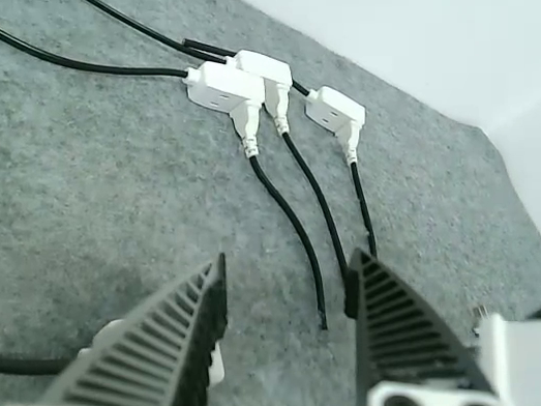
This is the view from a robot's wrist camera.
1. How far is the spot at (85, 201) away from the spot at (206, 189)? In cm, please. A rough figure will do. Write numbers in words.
eight centimetres
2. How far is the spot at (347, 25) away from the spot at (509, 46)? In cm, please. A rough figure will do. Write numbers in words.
twenty-five centimetres
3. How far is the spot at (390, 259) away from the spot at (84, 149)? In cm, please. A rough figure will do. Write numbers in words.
twenty-five centimetres
